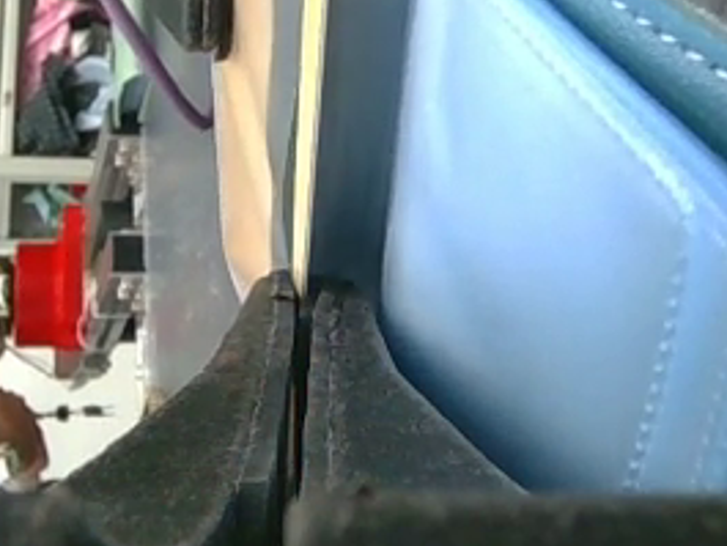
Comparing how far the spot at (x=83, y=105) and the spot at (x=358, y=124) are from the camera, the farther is the spot at (x=83, y=105).
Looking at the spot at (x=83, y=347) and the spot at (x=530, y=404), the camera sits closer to the spot at (x=530, y=404).
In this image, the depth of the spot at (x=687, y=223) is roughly 3.2 in.
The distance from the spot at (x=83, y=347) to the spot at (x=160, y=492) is 41.4 in.
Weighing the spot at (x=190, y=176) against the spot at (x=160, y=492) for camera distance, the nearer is the spot at (x=160, y=492).
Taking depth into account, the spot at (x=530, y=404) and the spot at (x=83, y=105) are 84.9 in apart.
